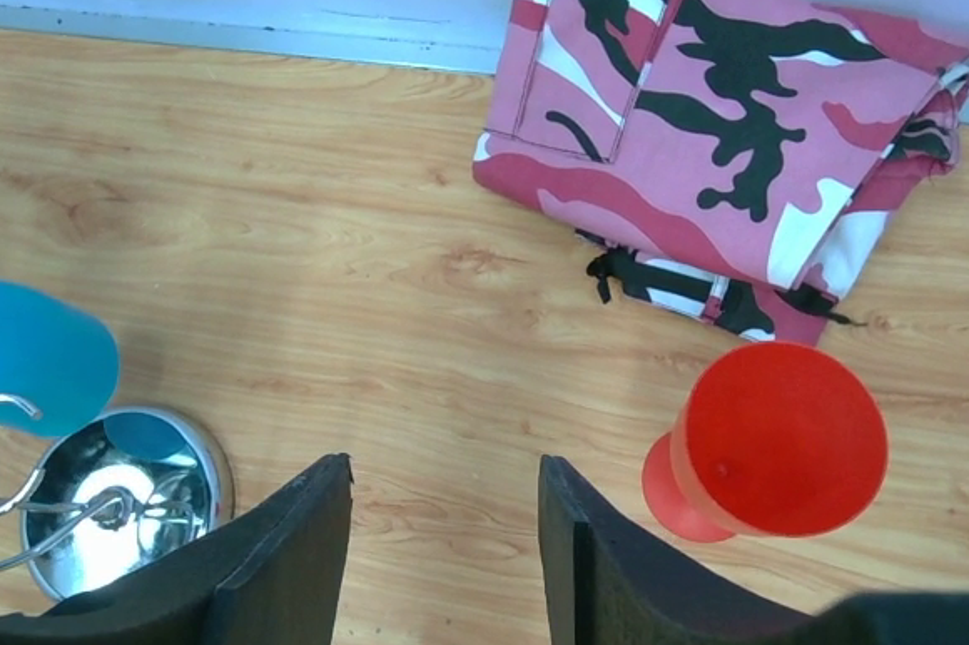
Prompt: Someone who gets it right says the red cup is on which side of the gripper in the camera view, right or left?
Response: right

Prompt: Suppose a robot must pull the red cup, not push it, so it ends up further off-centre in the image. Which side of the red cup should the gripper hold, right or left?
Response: right

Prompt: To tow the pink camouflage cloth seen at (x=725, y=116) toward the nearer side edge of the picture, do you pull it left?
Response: no

